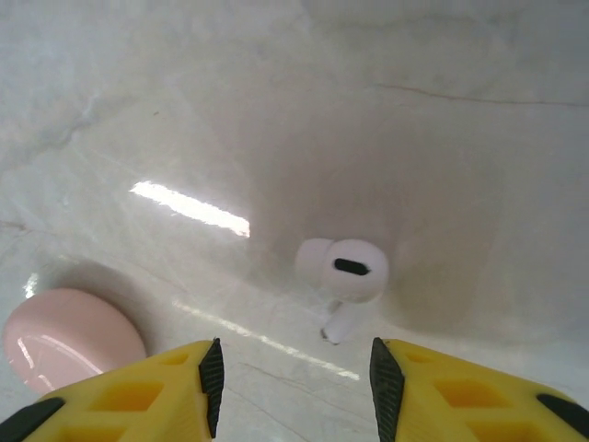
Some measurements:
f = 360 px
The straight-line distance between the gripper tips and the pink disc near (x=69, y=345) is 3 in.
